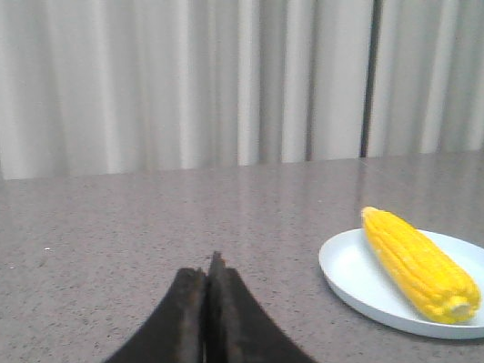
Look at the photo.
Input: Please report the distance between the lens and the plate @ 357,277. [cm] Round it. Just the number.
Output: 45
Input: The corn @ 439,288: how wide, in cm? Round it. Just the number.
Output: 5
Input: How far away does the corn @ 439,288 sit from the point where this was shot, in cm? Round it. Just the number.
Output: 37
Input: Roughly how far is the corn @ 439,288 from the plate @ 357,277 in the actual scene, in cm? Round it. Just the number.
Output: 9
